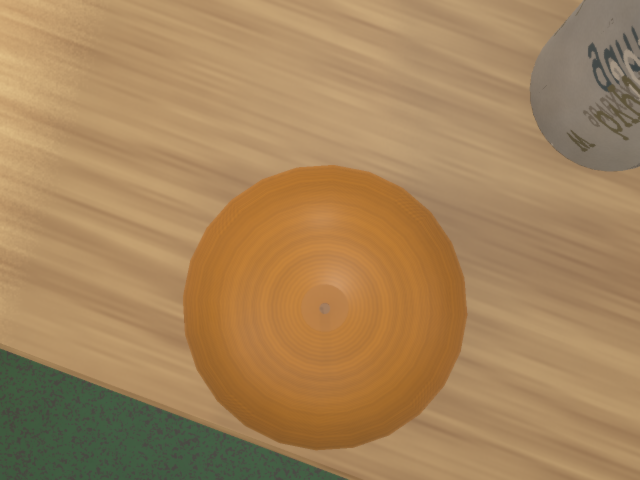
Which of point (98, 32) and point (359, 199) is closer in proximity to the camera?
point (359, 199)

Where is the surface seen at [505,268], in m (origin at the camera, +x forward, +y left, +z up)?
(0.282, -0.062, -0.009)

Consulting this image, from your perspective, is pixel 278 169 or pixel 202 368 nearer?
pixel 202 368

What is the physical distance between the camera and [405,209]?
0.224m

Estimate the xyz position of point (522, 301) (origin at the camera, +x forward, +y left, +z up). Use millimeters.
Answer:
(281, -67, -20)

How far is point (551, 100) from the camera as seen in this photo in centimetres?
25.8

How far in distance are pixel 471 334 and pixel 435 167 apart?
0.057m

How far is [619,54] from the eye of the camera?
201 mm

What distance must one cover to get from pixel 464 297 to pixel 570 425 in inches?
2.98

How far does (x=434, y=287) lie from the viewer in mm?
217

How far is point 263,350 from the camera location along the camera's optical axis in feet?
0.688

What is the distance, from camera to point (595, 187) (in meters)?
0.283

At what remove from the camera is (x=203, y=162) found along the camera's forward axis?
28.4cm

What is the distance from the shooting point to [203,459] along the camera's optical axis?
1138 millimetres

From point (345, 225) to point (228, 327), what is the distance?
0.128 ft

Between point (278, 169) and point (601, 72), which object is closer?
point (601, 72)

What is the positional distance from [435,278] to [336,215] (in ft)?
0.100

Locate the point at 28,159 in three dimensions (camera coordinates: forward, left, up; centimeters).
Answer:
(28.5, 9.8, 2.7)

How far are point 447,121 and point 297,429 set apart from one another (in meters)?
0.121

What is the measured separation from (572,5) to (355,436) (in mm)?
165

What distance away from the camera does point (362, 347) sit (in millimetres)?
208
